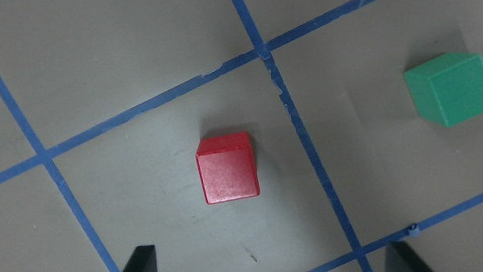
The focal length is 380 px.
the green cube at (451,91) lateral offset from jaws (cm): right: 17
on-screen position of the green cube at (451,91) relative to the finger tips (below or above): above
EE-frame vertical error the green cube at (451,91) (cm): up: 6
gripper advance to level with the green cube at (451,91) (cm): 17
